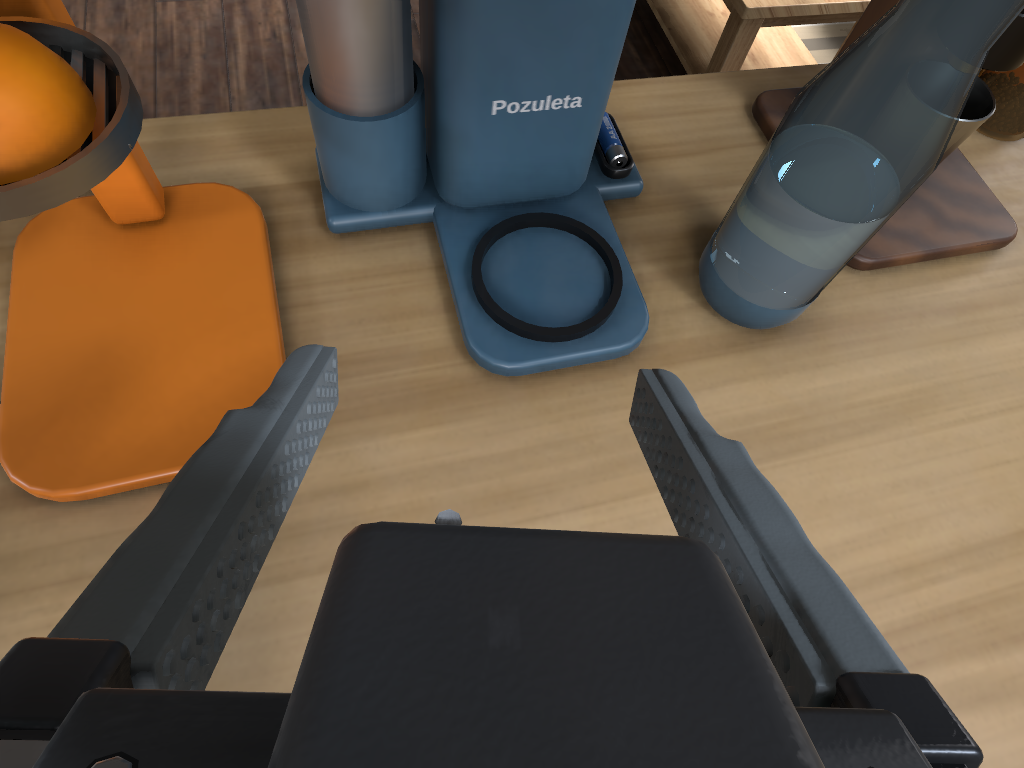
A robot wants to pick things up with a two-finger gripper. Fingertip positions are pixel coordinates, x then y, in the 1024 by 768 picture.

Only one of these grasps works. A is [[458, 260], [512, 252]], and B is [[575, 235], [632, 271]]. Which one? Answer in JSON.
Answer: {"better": "A", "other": "finger_hits_object"}

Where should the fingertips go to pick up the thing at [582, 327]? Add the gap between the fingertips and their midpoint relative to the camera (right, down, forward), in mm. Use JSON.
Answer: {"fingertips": [[591, 287], [634, 298]], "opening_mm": 29, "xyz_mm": [67, -60, 407]}

